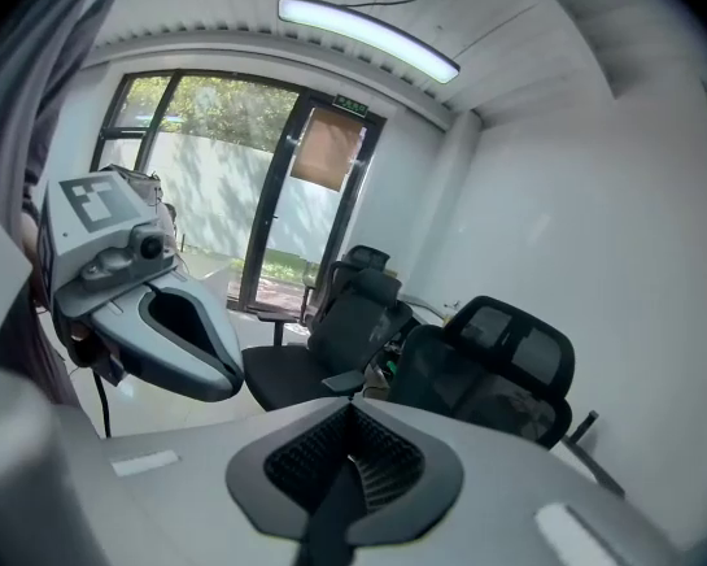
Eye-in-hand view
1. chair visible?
Yes
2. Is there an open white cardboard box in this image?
No
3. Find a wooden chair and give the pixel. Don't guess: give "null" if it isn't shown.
null
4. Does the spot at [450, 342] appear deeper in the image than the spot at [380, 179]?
No
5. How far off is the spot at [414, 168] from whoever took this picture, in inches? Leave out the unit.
79.9
